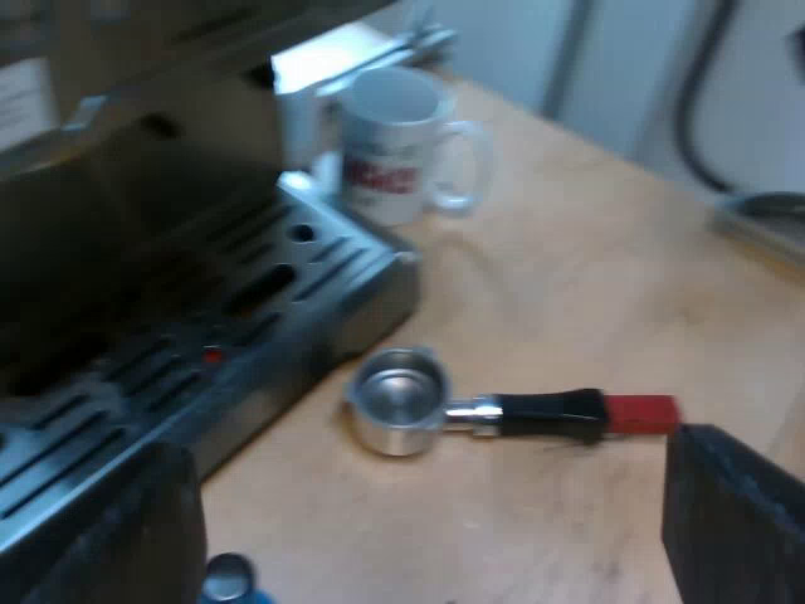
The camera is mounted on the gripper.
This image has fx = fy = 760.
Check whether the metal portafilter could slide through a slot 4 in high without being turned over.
Yes.
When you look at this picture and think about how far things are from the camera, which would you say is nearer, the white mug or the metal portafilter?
The metal portafilter is in front.
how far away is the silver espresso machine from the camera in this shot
It's about 18.0 in away.
